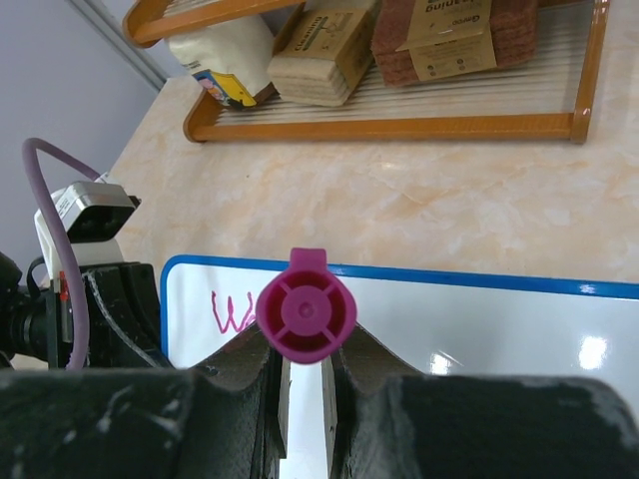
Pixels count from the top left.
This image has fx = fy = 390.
Of the whiteboard @ (449, 323) and the magenta marker @ (305, 311), the more remote from the camera is the whiteboard.
The magenta marker @ (305, 311) has a width of 1.7 centimetres.
